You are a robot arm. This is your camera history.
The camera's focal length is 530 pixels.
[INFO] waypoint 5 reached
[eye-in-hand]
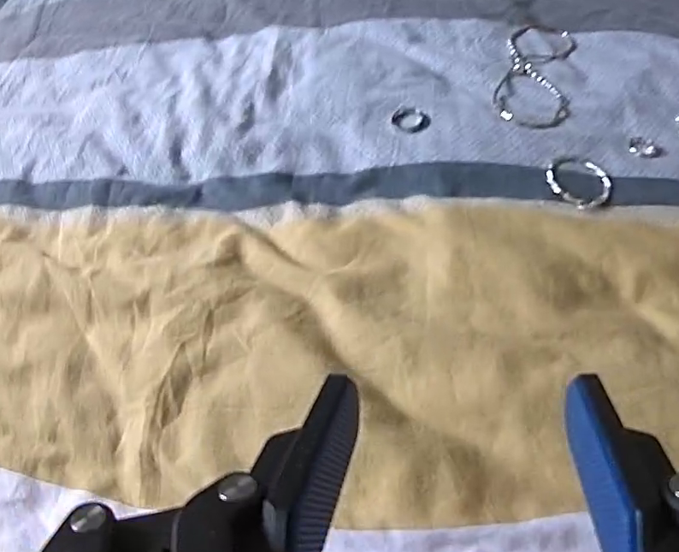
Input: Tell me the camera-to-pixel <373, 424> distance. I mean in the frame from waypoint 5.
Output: Approximately 21.2 centimetres.
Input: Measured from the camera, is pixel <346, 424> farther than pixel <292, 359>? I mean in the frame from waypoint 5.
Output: No
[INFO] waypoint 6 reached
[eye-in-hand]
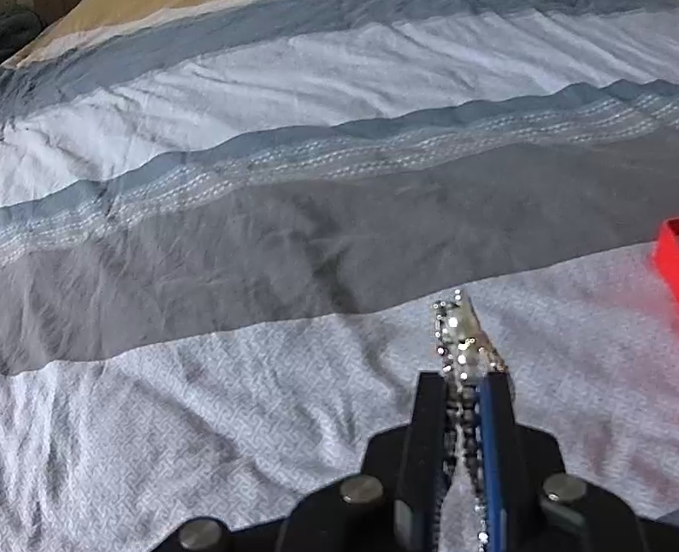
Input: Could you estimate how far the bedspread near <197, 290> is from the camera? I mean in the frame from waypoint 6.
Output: The bedspread near <197, 290> sits about 37.7 centimetres away.
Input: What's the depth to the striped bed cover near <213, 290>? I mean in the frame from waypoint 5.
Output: Roughly 26.3 centimetres.
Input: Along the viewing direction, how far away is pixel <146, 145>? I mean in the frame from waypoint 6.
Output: Roughly 57.4 centimetres.
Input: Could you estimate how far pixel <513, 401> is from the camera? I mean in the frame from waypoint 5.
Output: It's about 20.8 centimetres away.
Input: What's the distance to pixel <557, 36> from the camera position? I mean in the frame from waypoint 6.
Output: 66.0 centimetres from the camera.
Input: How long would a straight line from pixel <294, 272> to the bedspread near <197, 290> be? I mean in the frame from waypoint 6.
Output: Close to 7.4 centimetres.
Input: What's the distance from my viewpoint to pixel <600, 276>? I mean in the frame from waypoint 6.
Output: The camera is 31.4 centimetres from pixel <600, 276>.
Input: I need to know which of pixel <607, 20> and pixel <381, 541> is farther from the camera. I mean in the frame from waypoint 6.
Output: Pixel <607, 20> is the more distant one.
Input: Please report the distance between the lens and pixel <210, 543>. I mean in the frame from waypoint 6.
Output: Depth: 7.2 centimetres.
